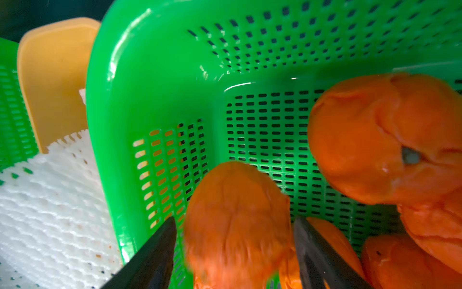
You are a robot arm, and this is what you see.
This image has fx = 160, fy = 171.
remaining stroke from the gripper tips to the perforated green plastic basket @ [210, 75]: 7.3 centimetres
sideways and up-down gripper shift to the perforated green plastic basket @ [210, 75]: 1.7 centimetres to the left, 7.0 centimetres up
